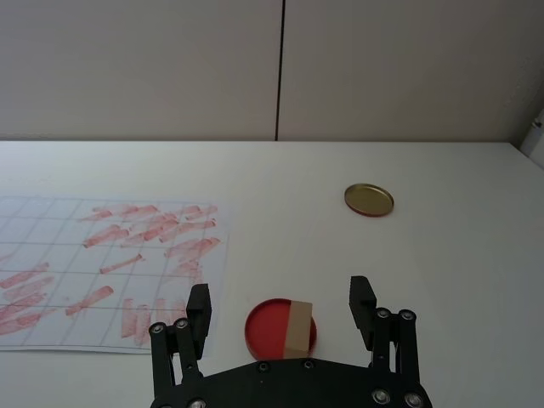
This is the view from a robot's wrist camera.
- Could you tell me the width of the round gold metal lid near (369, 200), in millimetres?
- Close to 68 millimetres.
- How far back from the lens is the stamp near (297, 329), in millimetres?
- 254 millimetres from the camera.
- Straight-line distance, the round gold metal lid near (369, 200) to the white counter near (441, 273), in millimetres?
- Straight line: 130 millimetres.
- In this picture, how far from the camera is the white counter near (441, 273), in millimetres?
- 362 millimetres from the camera.
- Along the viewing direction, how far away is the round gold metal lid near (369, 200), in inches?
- 18 inches.
